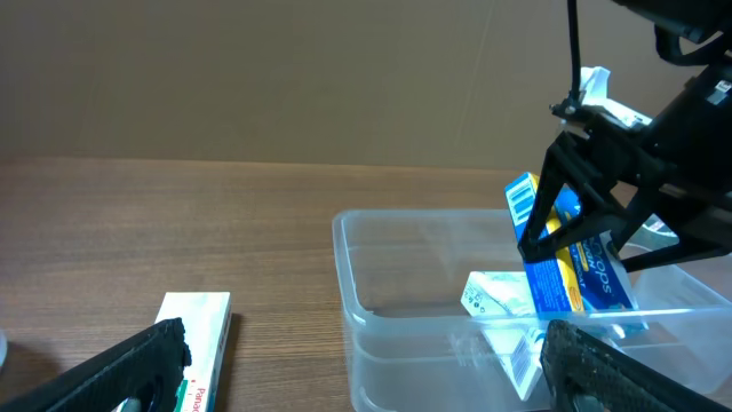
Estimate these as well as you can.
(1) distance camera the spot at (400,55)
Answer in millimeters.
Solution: 543 millimetres.
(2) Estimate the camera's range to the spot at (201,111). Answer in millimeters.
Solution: 549 millimetres.
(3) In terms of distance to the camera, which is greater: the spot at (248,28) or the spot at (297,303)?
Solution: The spot at (248,28).
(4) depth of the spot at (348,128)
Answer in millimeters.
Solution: 592 millimetres.
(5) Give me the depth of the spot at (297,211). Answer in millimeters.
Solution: 483 millimetres.
